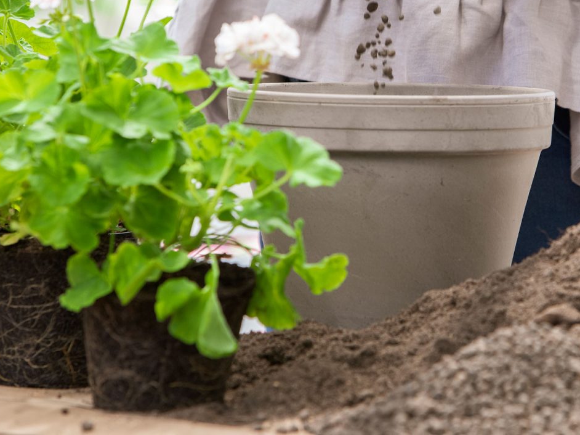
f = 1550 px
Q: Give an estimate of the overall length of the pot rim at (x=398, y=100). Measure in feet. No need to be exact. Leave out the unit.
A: 1
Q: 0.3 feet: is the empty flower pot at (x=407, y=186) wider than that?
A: Yes
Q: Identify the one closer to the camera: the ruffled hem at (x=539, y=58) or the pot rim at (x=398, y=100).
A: pot rim
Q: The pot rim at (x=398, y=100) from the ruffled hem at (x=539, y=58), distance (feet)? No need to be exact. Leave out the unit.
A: 1
